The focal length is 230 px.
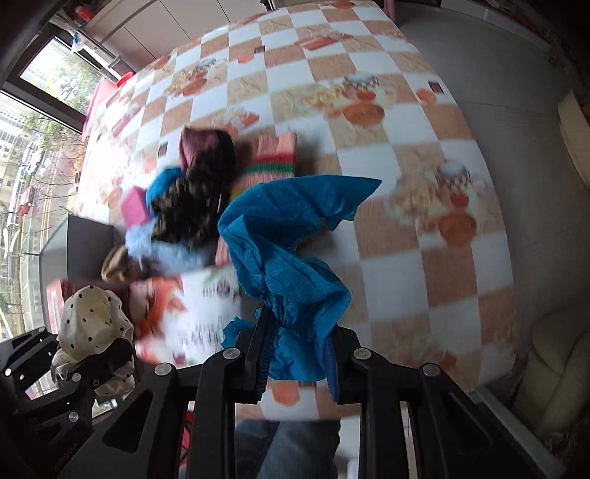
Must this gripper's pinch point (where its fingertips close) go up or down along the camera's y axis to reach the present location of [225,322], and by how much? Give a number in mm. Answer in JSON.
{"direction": "down", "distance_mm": 21}

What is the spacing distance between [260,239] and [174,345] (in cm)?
16.5

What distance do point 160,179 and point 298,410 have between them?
0.300 m

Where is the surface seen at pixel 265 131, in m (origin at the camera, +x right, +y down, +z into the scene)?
(-0.040, -0.151, 0.256)

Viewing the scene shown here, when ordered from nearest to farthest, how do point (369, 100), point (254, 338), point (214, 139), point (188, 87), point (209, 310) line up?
point (254, 338) → point (209, 310) → point (214, 139) → point (369, 100) → point (188, 87)

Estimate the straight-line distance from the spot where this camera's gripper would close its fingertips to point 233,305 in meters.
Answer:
0.070

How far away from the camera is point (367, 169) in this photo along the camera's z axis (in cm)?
22.8

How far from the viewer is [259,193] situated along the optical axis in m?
0.087

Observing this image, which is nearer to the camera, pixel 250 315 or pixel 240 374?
pixel 240 374

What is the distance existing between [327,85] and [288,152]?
0.443 ft

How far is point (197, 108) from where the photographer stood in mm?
284

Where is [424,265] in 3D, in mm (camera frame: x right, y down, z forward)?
(130, 13, 208)

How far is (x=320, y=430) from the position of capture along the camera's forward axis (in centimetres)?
35.0

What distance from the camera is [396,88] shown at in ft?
0.748

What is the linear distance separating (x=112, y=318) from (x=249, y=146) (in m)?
0.219

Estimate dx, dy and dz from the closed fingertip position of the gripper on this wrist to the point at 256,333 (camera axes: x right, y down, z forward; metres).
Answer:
(-0.018, -0.003, -0.040)

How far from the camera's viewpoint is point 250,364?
7.1 cm

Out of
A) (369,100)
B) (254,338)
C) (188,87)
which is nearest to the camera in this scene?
(254,338)

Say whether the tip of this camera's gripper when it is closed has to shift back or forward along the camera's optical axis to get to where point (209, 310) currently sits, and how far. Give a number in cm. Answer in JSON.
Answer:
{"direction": "forward", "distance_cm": 4.8}

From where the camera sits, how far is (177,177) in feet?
0.695

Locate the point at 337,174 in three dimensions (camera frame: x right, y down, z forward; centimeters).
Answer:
(4.4, -8.4, 23.4)

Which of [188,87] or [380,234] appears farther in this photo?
[188,87]

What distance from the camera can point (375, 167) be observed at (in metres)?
0.227

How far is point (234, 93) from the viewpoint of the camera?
0.896 feet

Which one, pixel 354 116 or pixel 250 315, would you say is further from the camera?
pixel 354 116

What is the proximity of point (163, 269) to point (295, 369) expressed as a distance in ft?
0.627

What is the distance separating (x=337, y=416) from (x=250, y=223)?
0.776ft
